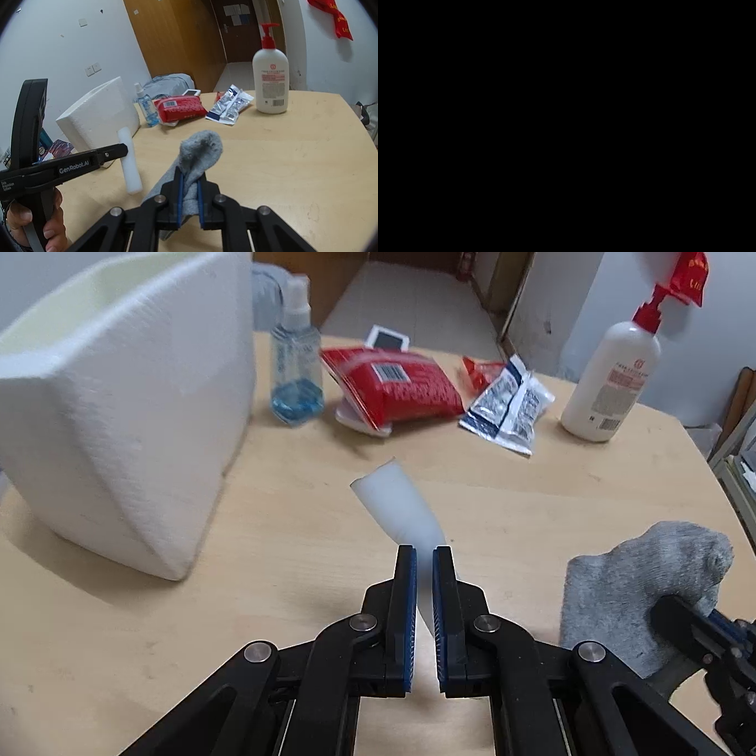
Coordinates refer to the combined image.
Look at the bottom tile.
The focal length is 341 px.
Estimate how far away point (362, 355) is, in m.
0.267
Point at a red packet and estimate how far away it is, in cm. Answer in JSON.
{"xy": [392, 390], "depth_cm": 25.8}
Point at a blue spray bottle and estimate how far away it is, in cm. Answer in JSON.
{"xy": [296, 365], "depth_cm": 25.3}
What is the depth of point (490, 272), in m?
2.696
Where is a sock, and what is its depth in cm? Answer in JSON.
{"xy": [641, 580], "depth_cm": 12.6}
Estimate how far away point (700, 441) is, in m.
1.560
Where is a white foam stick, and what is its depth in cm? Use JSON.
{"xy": [399, 507], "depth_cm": 12.9}
